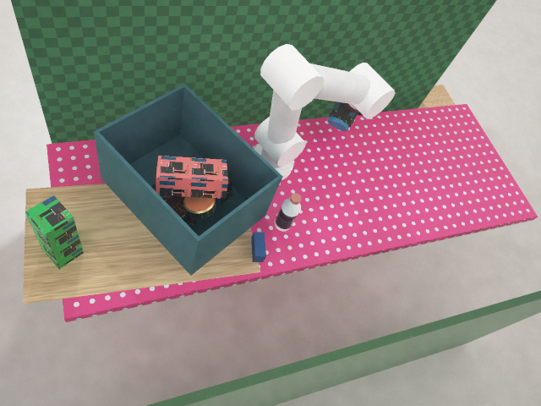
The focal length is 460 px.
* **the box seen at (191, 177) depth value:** 4 feet
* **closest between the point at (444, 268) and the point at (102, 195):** the point at (102, 195)
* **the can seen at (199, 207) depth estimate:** 4 feet
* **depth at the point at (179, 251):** 4 feet
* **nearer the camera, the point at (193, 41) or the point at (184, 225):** the point at (184, 225)
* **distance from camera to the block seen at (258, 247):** 4 feet
